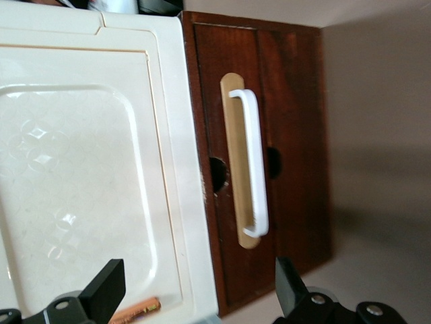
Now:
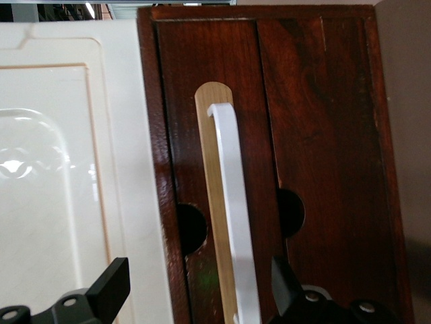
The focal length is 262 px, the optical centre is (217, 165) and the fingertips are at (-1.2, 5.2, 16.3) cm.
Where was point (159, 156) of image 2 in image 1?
[198, 124]
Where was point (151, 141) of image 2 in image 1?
[193, 113]
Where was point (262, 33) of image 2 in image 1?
[260, 40]
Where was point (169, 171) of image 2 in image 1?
[204, 135]
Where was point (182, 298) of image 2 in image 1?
[213, 221]
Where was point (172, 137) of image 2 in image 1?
[206, 111]
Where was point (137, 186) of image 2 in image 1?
[183, 145]
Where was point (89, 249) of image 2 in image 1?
[153, 190]
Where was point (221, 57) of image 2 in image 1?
[235, 54]
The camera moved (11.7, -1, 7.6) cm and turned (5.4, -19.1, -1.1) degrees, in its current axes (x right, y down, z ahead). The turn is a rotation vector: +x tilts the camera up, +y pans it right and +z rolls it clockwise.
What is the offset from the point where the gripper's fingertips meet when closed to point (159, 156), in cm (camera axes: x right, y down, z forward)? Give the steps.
In image 1: (198, 124)
Lens distortion: small
Corrected for the turn = (198, 124) rotated by (-5.4, 19.1, 1.1) degrees = (287, 149)
Disparity in x = 287 - 159 = 128 px
Pixels from centre = 287 - 217 = 70 px
Depth = (focal length * move right - pixels from centre * move ahead) / disparity = (262 * 11.7 - 70 * 7.6) / 128 = (3065.4 - 532) / 128 = 2533.4 / 128 = 19.8 cm
Right of the camera = (x - centre x) * depth / focal length = (159 - 217) * 19.8 / 262 = -4.4 cm
Down from the camera = (y - centre y) * depth / focal length = (156 - 165) * 19.8 / 262 = -0.7 cm
Offset = (right, down, depth) - fingertips = (-4.4, -0.7, 19.8) - (-1.2, 5.2, 16.3) = (-3.2, -5.9, 3.5) cm
Would closing now pinch that exact spot? no
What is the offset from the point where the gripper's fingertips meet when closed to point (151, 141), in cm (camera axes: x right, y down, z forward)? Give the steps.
In image 1: (193, 113)
Lens distortion: small
Corrected for the turn = (193, 113) rotated by (-5.4, 19.1, 1.1) degrees = (282, 138)
Disparity in x = 282 - 151 = 131 px
Pixels from centre = 282 - 217 = 65 px
Depth = (focal length * move right - pixels from centre * move ahead) / disparity = (262 * 11.7 - 65 * 7.6) / 131 = (3065.4 - 494) / 131 = 2571.4 / 131 = 19.6 cm
Right of the camera = (x - centre x) * depth / focal length = (151 - 217) * 19.6 / 262 = -4.9 cm
Down from the camera = (y - centre y) * depth / focal length = (141 - 165) * 19.6 / 262 = -1.8 cm
Offset = (right, down, depth) - fingertips = (-4.9, -1.8, 19.6) - (-1.2, 5.2, 16.3) = (-3.7, -7.0, 3.3) cm
Would closing now pinch that exact spot? no
